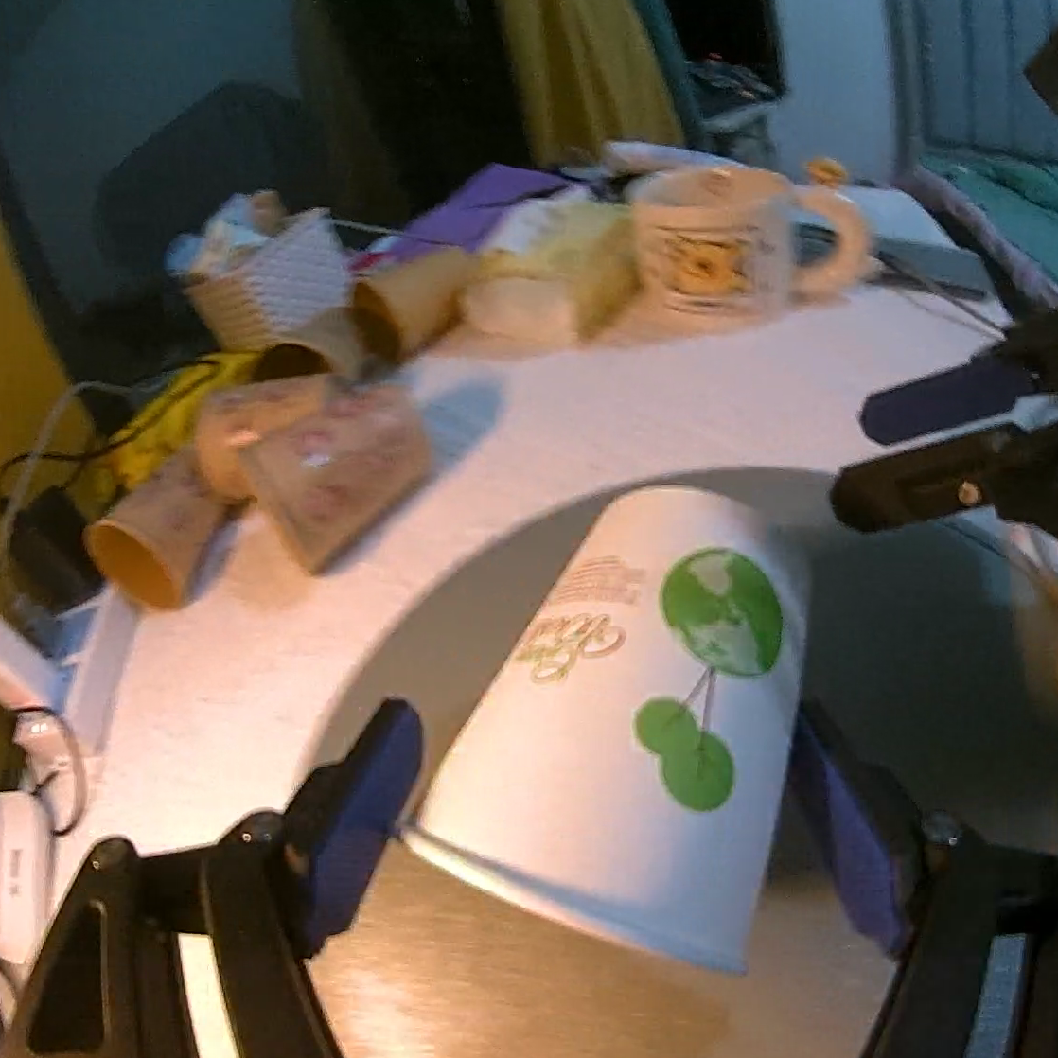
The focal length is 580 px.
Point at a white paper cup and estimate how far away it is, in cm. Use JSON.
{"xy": [608, 788], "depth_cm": 7.2}
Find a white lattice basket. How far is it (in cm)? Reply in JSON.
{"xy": [293, 276], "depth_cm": 34.4}
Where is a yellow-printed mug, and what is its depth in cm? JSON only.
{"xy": [714, 234], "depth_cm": 26.7}
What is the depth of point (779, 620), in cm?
9.9
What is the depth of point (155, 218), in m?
0.412
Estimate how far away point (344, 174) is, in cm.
86.0
